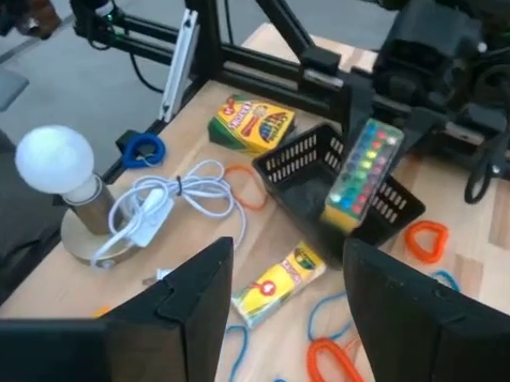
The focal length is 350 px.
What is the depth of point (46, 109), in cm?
172.7
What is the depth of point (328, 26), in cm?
199.7
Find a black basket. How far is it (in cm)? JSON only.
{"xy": [297, 168], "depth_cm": 43.0}
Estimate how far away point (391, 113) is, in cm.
31.4
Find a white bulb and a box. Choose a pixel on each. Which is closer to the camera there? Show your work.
White bulb: at (54, 157), depth ≈ 27.6 cm
Box: at (249, 126), depth ≈ 45.0 cm
Comparison: 27.6 < 45.0
Answer: white bulb
